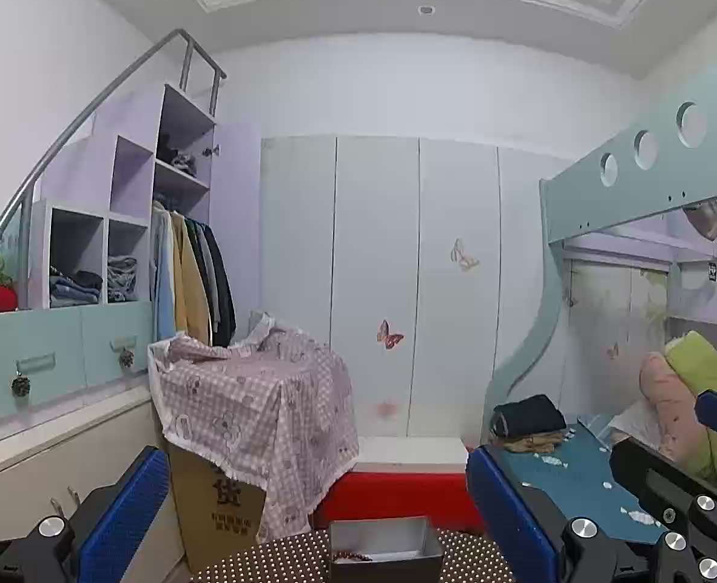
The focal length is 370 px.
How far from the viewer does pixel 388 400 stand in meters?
1.77

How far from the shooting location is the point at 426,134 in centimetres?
178.4

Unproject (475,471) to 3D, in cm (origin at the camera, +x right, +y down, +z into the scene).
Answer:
(3.8, 5.4, 10.3)

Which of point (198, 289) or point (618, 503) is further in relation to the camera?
point (198, 289)

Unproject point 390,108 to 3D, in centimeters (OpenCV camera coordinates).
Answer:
(18.6, -95.8, 180.0)

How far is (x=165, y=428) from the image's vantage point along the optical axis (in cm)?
98.6

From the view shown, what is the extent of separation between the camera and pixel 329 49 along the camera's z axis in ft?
6.03

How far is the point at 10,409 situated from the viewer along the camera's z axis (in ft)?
1.82

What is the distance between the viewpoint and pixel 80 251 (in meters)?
0.98

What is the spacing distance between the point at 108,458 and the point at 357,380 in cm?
120.2

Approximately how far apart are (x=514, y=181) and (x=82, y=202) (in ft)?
6.13

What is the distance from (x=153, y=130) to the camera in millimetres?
1229

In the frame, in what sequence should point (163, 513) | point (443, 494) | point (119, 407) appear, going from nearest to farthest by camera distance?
point (119, 407) < point (163, 513) < point (443, 494)

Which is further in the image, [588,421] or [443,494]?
[588,421]

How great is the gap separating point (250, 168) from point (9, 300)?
130.8 centimetres

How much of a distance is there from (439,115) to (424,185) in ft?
1.38

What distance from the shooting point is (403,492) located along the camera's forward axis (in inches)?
54.60

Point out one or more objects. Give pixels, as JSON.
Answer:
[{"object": "small dark box", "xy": [383, 557]}, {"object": "bead bracelet", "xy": [350, 556]}]
